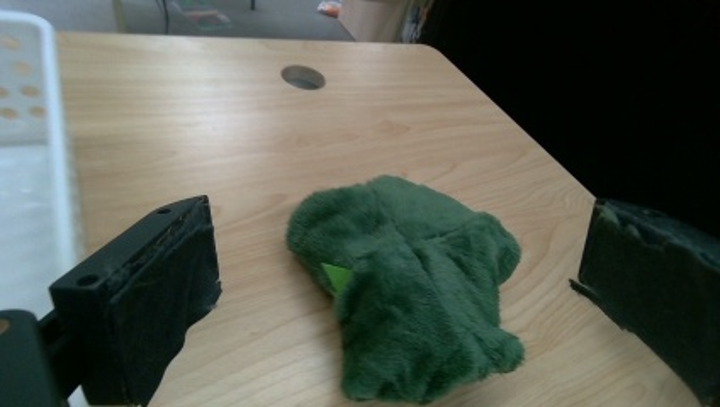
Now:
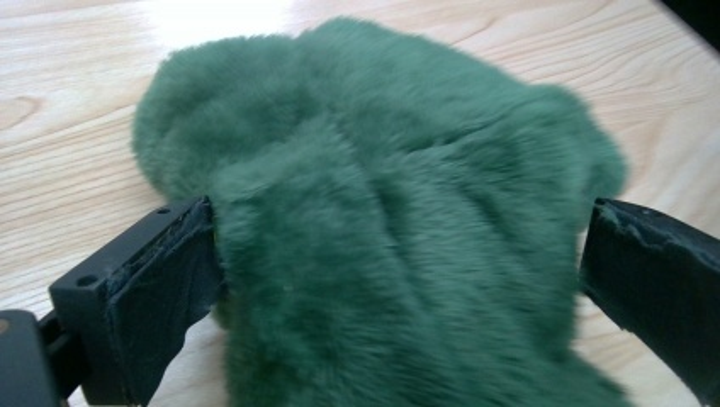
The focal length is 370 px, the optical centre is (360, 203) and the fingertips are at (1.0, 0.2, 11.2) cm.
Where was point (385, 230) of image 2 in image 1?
[422, 268]
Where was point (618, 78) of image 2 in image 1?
[529, 202]
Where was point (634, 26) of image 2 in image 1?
[537, 170]
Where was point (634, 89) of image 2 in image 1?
[538, 208]
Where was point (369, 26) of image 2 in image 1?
[399, 180]
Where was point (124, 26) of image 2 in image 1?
[253, 166]
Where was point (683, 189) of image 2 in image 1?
[567, 266]
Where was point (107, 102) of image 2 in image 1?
[252, 209]
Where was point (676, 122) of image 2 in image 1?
[563, 229]
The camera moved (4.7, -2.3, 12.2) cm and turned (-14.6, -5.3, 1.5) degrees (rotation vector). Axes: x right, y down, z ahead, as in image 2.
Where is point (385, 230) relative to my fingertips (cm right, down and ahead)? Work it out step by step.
Same point in image 1: (422, 268)
Lens distortion: small
Without the rotation = (422, 268) rotated by (14.6, 5.3, -1.5) degrees = (458, 171)
Disparity in x = 458 - 385 = 73 px
Pixels from centre = 458 - 360 = 98 px
Depth = (focal length · move right - pixels from centre · move ahead) / disparity = (370 · 4.7 - 98 · 12.2) / 73 = (1739 - 1195.6) / 73 = 543.4 / 73 = 7.4 cm
Right of the camera = (x - centre x) · depth / focal length = (385 - 360) · 7.4 / 370 = 0.5 cm
Down from the camera = (y - centre y) · depth / focal length = (230 - 203) · 7.4 / 370 = 0.5 cm
Offset = (right, down, depth) - fingertips = (0.5, 0.5, 7.4) - (1.0, 0.2, 11.2) = (-0.5, 0.3, -3.8) cm
Between the fingers? maybe
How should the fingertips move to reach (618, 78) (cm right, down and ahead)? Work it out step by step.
Same point in image 1: (529, 202)
Lens distortion: small
Without the rotation = (529, 202) rotated by (14.6, 5.3, -1.5) degrees = (578, 98)
Disparity in x = 578 - 618 = -40 px
Pixels from centre = 578 - 360 = 218 px
Depth = (focal length · move right - pixels from centre · move ahead) / disparity = (370 · 4.7 - 218 · 12.2) / (-40) = (1739 - 2659.6) / (-40) = -920.6 / (-40) = 23.0 cm
Right of the camera ≈ 16.3 cm
Down from the camera ≈ -7.9 cm
Offset = (right, down, depth) - fingertips = (16.3, -7.9, 23.0) - (1.0, 0.2, 11.2) = (15.3, -8.1, 11.8) cm
Between the fingers? no
